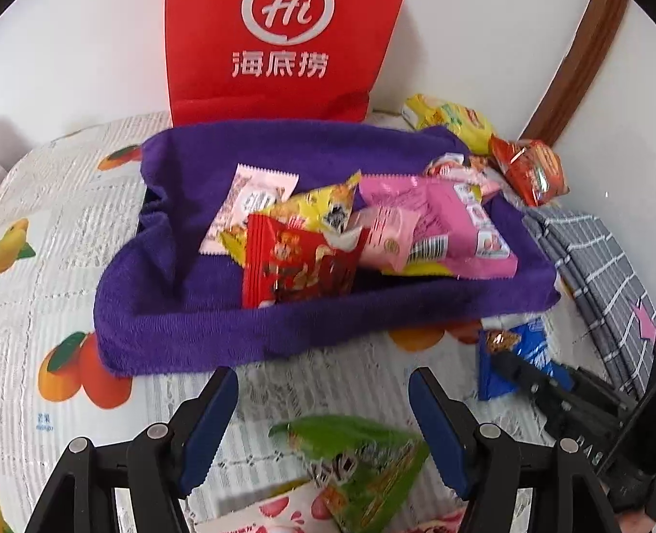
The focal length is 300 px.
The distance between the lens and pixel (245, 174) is 0.224 m.
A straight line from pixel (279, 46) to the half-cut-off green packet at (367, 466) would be 0.332 m long.
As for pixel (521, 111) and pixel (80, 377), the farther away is pixel (521, 111).
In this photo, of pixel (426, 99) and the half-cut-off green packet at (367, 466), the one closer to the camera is the half-cut-off green packet at (367, 466).
